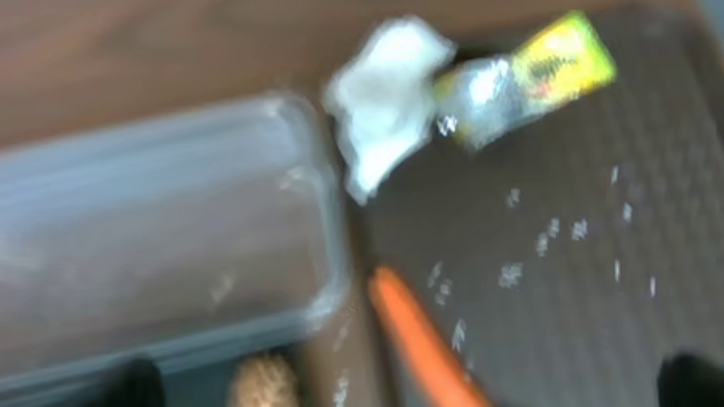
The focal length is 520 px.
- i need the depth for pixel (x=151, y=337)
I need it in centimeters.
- 38.8 cm
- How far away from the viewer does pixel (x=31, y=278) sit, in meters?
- 0.411 m
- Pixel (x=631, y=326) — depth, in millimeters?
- 343 mm
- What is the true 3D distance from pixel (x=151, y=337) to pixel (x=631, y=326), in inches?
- 13.3 in
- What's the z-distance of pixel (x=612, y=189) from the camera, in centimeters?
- 36.7 cm
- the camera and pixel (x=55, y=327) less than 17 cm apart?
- No
